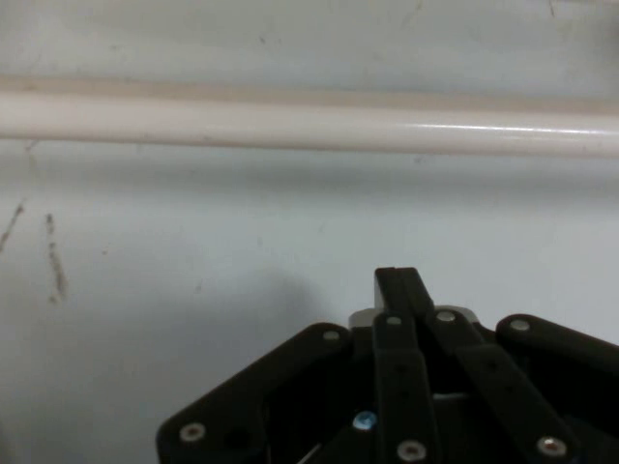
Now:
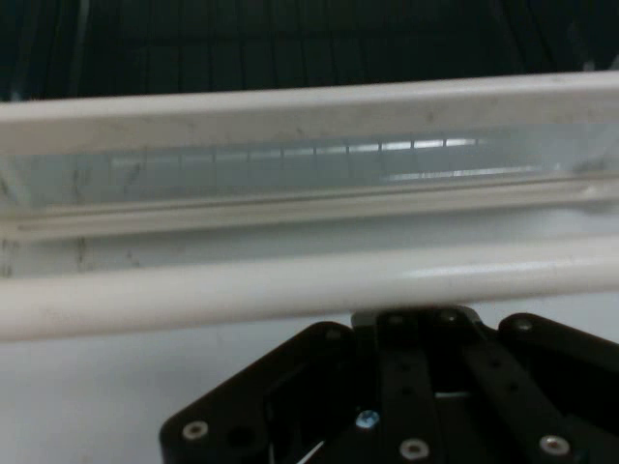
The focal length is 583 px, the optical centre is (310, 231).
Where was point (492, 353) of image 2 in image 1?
on the gripper
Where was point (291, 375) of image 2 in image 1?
moved
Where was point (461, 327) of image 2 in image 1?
on the gripper
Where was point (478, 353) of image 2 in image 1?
on the gripper
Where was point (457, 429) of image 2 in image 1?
on the gripper
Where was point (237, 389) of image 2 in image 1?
on the gripper
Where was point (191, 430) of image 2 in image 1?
on the gripper
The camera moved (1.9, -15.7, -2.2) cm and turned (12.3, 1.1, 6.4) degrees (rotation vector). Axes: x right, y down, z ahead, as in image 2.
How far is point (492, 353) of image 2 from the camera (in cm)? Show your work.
In image 1: it moves with the camera, so can't triangulate
Depth ≈ 12.1 cm
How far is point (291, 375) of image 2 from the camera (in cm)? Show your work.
In image 1: it moved, so can't triangulate
Depth ≈ 12.4 cm
